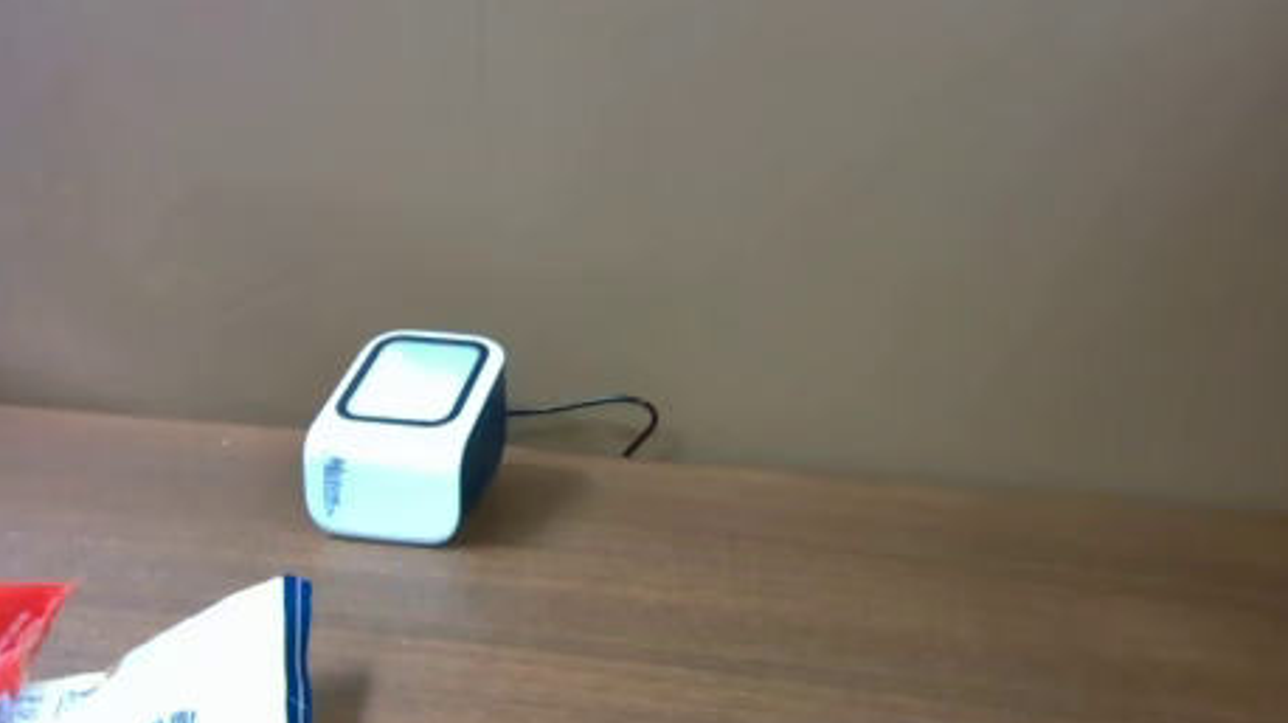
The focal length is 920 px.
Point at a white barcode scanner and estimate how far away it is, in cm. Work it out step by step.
Location: (409, 429)
Edges: (312, 424), (502, 447)
Size in the image = √((502 − 312)² + (447 − 424)²) = 191 px
Physical size ≈ 10.3 cm
Depth = focal length × physical size / size in the image = 920 × 10.3 / 191 = 49.6 cm
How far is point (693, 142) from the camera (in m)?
0.56
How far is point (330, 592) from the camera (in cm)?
46.3
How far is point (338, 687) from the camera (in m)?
0.40
